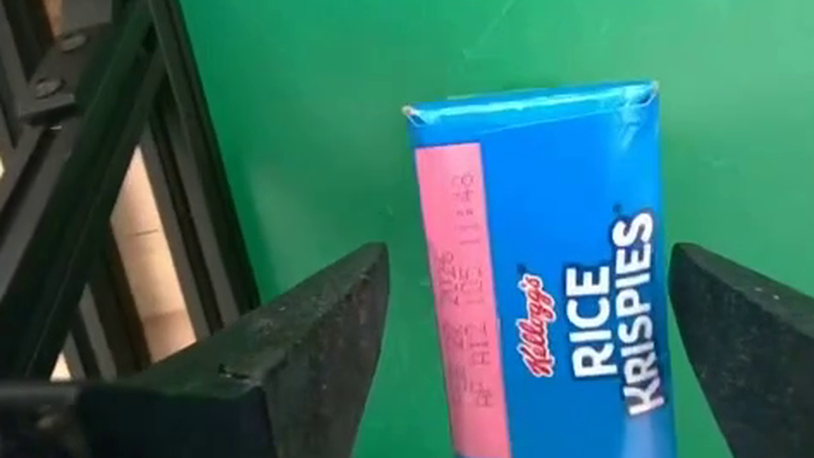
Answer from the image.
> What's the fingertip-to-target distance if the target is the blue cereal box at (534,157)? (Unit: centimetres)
2.9 centimetres
